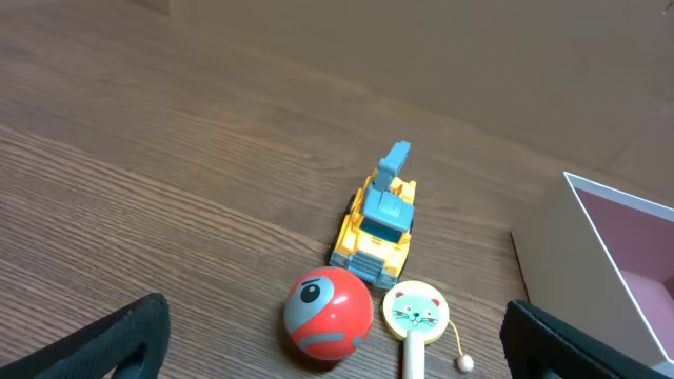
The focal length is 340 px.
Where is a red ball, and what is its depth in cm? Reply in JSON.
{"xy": [329, 312], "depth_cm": 20.3}
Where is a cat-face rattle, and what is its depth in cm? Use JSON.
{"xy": [415, 308], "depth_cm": 26.5}
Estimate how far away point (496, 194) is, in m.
0.452
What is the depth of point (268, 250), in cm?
29.1
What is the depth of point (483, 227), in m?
0.392
